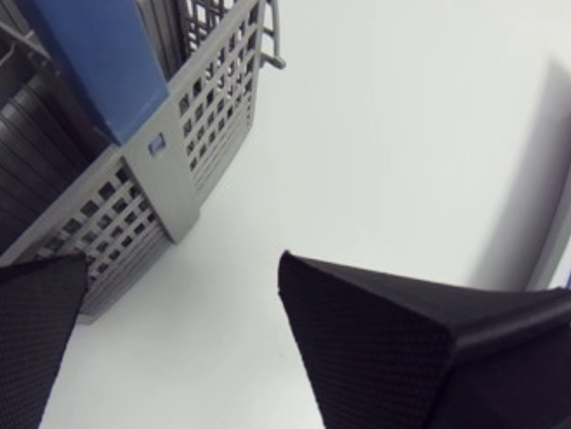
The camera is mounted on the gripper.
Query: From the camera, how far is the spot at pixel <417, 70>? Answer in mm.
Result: 250 mm.
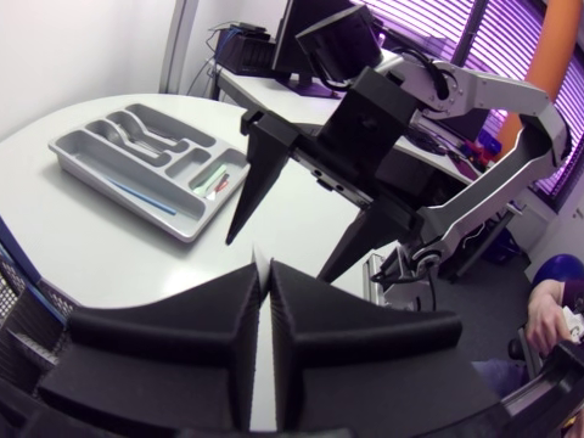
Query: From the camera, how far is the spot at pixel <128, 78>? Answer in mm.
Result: 834 mm.
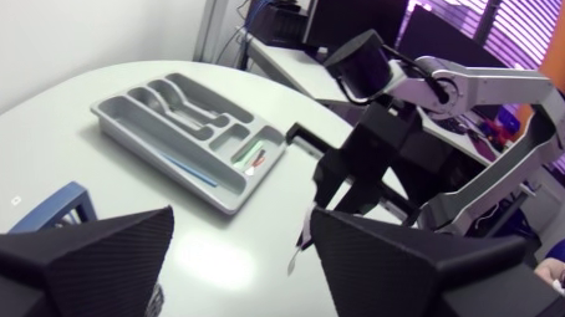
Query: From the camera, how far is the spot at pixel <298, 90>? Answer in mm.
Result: 1075 mm.
